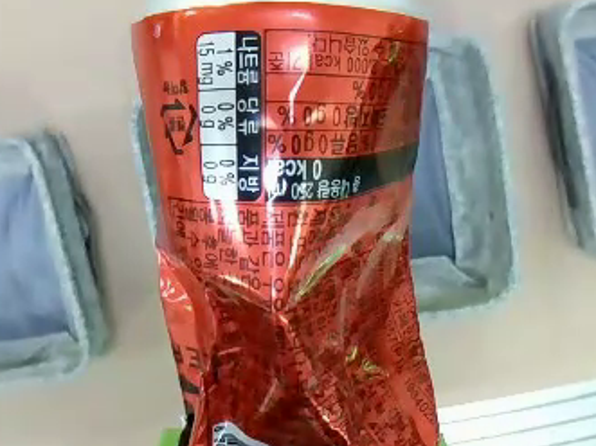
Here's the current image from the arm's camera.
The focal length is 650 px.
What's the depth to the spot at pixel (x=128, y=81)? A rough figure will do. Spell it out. Fifty-eight centimetres
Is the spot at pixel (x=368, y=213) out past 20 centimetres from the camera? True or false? False
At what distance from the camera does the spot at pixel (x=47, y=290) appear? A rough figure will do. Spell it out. Sixty centimetres
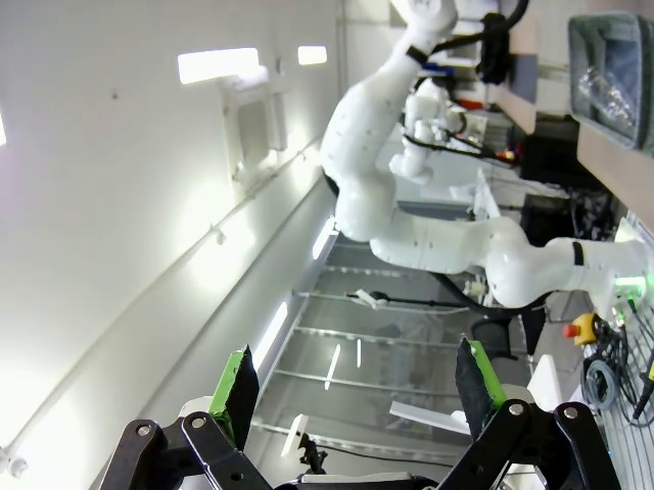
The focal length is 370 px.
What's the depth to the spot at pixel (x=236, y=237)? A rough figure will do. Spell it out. Two hundred sixty-three centimetres
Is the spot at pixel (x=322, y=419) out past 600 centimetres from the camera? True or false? False
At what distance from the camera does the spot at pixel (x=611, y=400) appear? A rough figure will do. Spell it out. Sixty-three centimetres
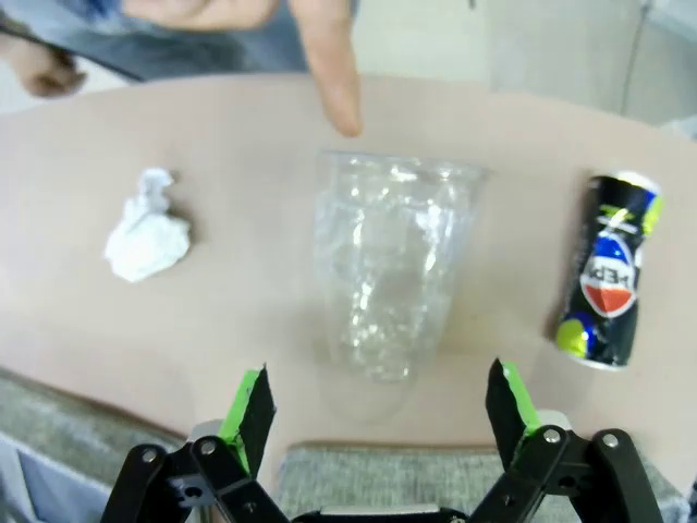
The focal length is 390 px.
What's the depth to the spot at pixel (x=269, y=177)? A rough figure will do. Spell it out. Twenty-four centimetres
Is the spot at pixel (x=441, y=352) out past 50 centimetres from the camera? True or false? False
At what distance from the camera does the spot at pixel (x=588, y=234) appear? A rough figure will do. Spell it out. Twenty centimetres
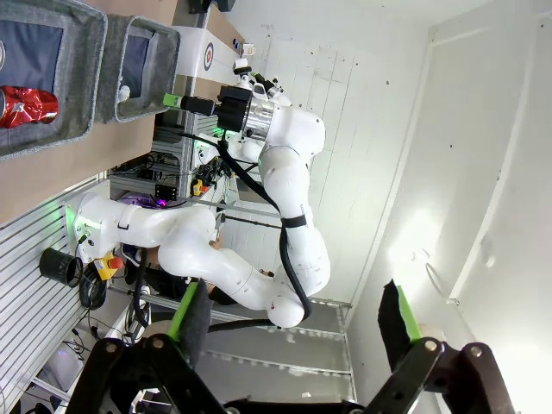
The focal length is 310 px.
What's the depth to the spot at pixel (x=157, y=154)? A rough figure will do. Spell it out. Two hundred twenty-two centimetres
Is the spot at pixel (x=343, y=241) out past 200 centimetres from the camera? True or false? True
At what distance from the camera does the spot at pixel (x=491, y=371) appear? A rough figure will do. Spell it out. Eight centimetres
